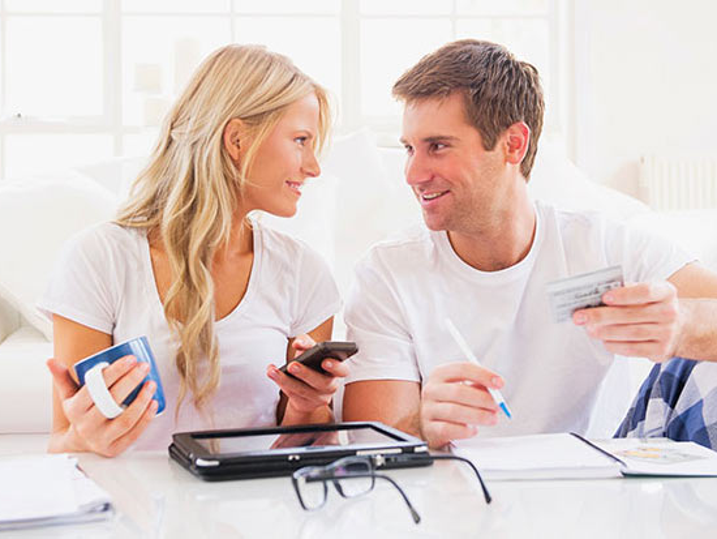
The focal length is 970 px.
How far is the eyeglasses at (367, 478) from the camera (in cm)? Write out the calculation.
Opposite edges: (294, 493), (487, 485)
True size ≈ 17.0 cm
Apparent size = √((487 - 294)² + (493 - 485)²) = 193 px
Distance = focal length × true size / apparent size = 970 × 17.0 / 193 = 85.4 cm
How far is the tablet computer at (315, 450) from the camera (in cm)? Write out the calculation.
Opposite edges: (171, 458), (425, 443)
True size ≈ 24.8 cm
Apparent size = √((425 - 171)² + (458 - 443)²) = 254 px
Distance = focal length × true size / apparent size = 970 × 24.8 / 254 = 94.7 cm
